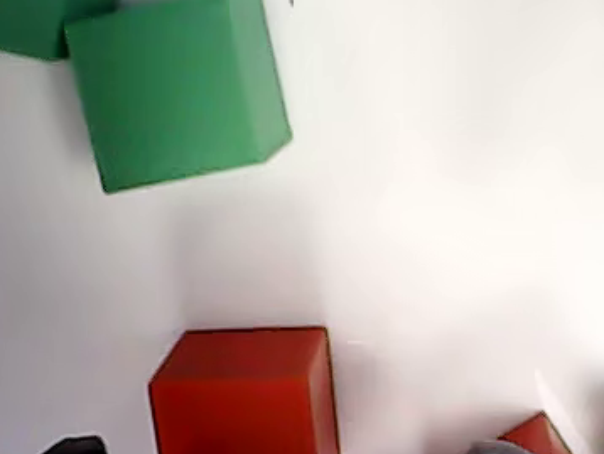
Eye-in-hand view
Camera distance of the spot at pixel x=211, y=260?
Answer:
From where the picture was taken, the spot at pixel x=211, y=260 is about 139 millimetres away.
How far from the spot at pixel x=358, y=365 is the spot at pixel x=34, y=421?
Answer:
The Euclidean distance from the spot at pixel x=34, y=421 to the spot at pixel x=358, y=365 measures 56 millimetres.
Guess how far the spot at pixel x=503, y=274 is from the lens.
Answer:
Along the camera's viewing axis, the spot at pixel x=503, y=274 is 131 millimetres out.
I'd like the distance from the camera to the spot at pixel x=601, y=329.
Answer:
The depth at the spot at pixel x=601, y=329 is 130 millimetres.
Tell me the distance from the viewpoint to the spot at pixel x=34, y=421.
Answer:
Looking through the camera, the spot at pixel x=34, y=421 is about 147 millimetres away.
